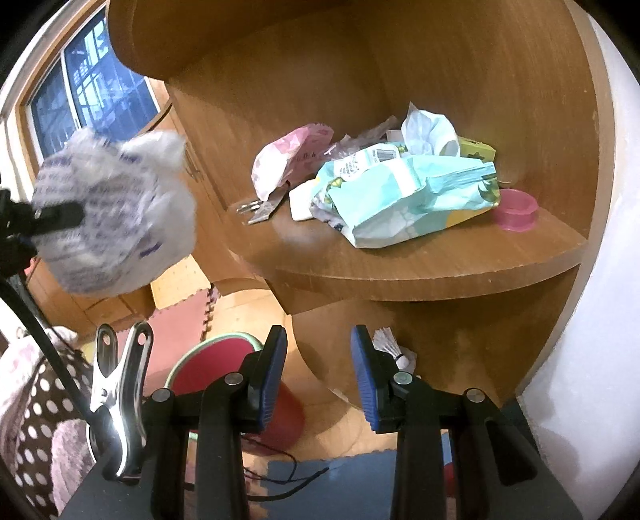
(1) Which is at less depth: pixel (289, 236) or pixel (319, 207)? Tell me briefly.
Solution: Looking at pixel (289, 236) and pixel (319, 207), what sits nearer the lens is pixel (319, 207).
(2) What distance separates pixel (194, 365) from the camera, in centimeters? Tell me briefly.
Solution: Seen from the camera, pixel (194, 365) lies at a depth of 49 centimeters.
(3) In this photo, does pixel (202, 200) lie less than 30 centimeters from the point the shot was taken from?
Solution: Nope.
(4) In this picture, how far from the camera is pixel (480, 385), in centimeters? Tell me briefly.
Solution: The distance from the camera to pixel (480, 385) is 35 centimeters.
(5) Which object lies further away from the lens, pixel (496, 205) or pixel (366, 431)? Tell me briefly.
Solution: From the camera's viewpoint, the farther of pixel (496, 205) and pixel (366, 431) is pixel (366, 431).
